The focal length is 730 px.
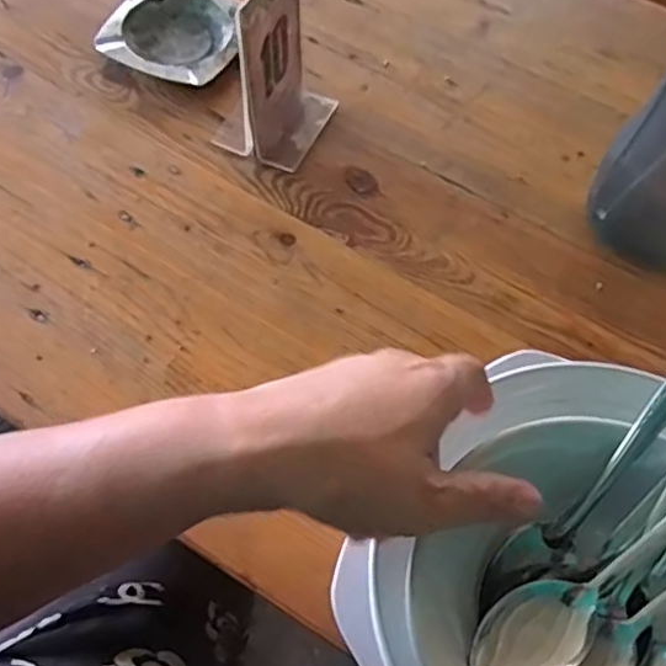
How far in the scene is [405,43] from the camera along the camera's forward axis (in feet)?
2.038

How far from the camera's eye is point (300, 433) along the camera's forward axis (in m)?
0.250

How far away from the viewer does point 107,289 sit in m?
0.495

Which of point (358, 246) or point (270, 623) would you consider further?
point (270, 623)

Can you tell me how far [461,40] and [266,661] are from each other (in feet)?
2.499

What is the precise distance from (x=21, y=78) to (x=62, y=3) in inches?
3.33

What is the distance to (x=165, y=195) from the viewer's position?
0.537 m

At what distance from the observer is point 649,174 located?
1.530 feet

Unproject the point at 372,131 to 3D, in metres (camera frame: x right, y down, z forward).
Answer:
(0.030, -0.155, 0.573)

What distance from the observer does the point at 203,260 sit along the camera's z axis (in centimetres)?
50.8

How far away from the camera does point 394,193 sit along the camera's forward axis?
542 millimetres

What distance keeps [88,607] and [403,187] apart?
368 mm

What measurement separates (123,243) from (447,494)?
0.332 meters

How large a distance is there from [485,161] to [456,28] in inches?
5.62

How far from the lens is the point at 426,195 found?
541mm

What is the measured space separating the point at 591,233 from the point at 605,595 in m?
0.296

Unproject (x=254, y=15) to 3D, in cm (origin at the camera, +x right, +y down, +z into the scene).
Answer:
(-4.9, -19.8, 46.7)

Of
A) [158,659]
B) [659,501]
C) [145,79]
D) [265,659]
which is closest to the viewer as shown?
[659,501]

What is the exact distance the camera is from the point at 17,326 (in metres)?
0.475

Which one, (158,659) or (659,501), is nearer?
(659,501)

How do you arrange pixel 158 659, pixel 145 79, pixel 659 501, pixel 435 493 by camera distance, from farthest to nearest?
1. pixel 145 79
2. pixel 158 659
3. pixel 659 501
4. pixel 435 493

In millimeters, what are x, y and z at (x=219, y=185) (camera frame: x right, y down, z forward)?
(-84, -108, 541)

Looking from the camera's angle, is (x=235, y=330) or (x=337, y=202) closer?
(x=235, y=330)
